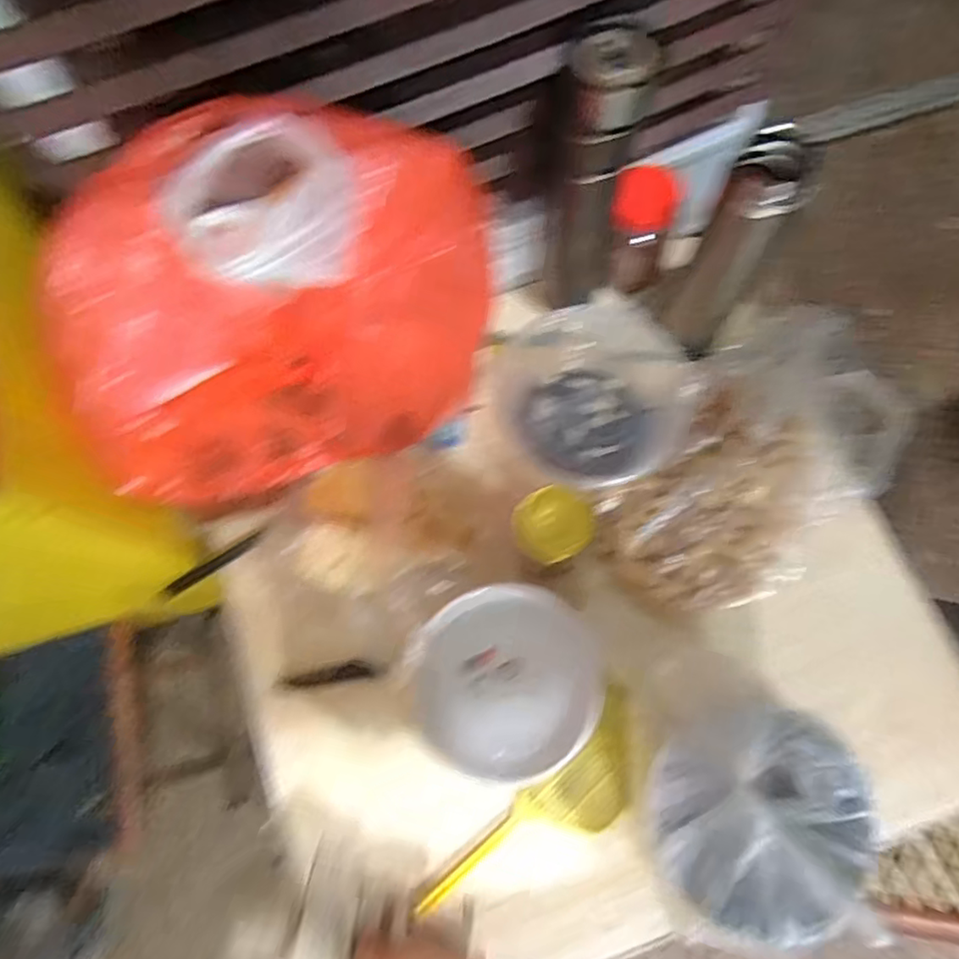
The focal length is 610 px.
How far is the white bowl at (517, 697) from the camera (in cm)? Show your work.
Opposite edges: (409, 684), (607, 684)
True size ≈ 15.9 cm
Apparent size = 607 - 409 = 198 px
Distance = focal length * true size / apparent size = 610 * 15.9 / 198 = 49.0 cm
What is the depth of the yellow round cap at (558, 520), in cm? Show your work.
Opposite edges: (511, 524), (595, 524)
True size ≈ 6.6 cm
Apparent size = 595 - 511 = 84 px
Distance = focal length * true size / apparent size = 610 * 6.6 / 84 = 47.9 cm
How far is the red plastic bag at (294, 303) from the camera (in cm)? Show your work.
Opposite edges: (42, 295), (493, 295)
True size ≈ 31.6 cm
Apparent size = 493 - 42 = 451 px
Distance = focal length * true size / apparent size = 610 * 31.6 / 451 = 42.7 cm
